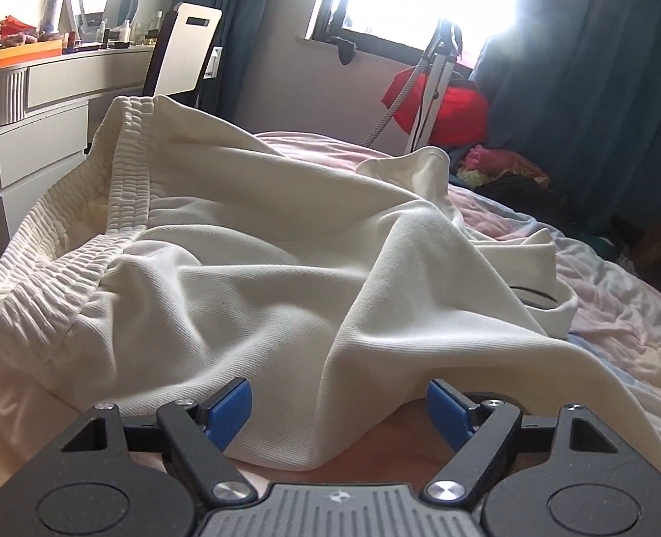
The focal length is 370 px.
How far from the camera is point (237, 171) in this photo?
327mm

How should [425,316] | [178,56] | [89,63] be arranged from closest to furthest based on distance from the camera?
[425,316]
[89,63]
[178,56]

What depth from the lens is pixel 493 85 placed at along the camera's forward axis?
4.288 ft

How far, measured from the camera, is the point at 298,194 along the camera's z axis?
1.051ft

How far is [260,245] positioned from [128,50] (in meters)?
1.118

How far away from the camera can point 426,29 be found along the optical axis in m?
1.431

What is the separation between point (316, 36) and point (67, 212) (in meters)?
1.663

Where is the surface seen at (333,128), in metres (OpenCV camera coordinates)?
(0.013, -0.672, 1.665)

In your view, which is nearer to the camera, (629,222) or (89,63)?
(89,63)

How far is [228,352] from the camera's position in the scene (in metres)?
0.201

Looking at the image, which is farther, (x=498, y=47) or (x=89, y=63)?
(x=498, y=47)

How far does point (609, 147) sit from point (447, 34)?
101.3cm

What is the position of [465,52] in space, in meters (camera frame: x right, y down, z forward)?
(0.607, -1.008, 1.386)

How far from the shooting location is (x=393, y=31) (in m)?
1.493

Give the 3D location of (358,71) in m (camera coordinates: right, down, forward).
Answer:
(0.122, -0.916, 1.512)

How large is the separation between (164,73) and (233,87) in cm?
64.8

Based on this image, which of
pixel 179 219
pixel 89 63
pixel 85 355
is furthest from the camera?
pixel 89 63

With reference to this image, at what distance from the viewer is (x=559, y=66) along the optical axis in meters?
1.175

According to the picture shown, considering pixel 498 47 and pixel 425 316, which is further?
pixel 498 47

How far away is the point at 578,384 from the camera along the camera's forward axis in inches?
7.49

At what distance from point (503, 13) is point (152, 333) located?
1.699 m

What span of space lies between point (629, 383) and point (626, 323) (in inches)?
7.67

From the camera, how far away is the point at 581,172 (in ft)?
4.534
